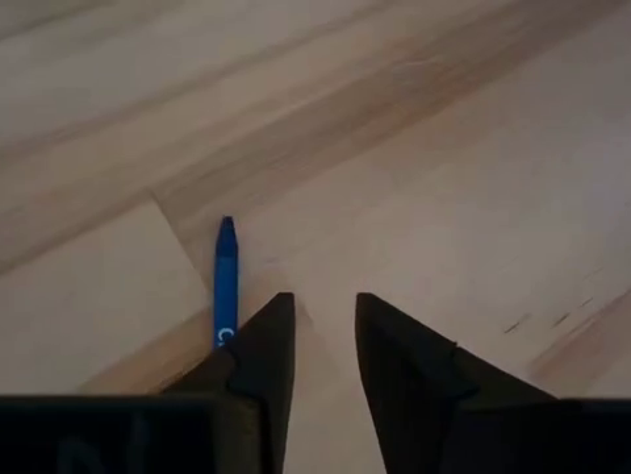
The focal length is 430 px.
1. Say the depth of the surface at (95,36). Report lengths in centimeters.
Looks like 14.3 cm.
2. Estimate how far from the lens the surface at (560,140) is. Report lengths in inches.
I'd say 7.7 in.
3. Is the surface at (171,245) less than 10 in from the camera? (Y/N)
Y.
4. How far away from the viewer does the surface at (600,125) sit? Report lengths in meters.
Somewhere near 0.203 m.
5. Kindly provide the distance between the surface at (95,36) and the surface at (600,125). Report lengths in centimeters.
The distance is about 21.7 cm.
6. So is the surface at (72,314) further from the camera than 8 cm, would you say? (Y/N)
Y.
